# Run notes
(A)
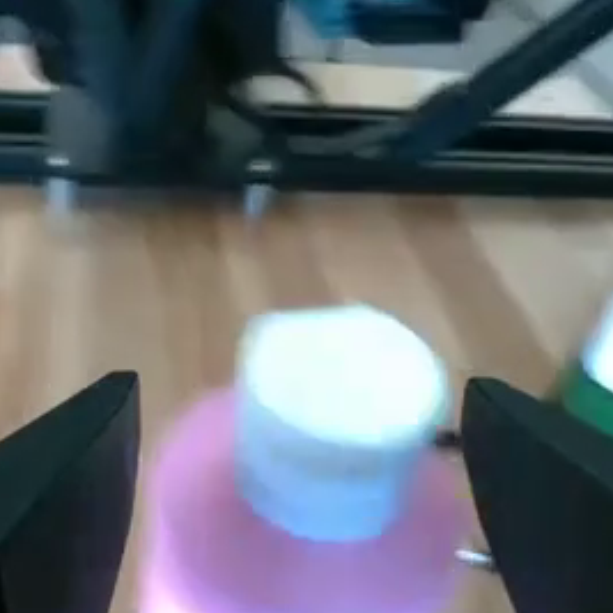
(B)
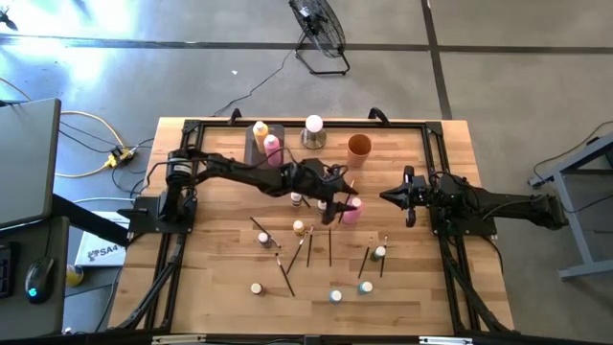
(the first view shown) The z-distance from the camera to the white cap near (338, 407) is 94 mm.
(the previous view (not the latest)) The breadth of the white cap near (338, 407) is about 27 mm.
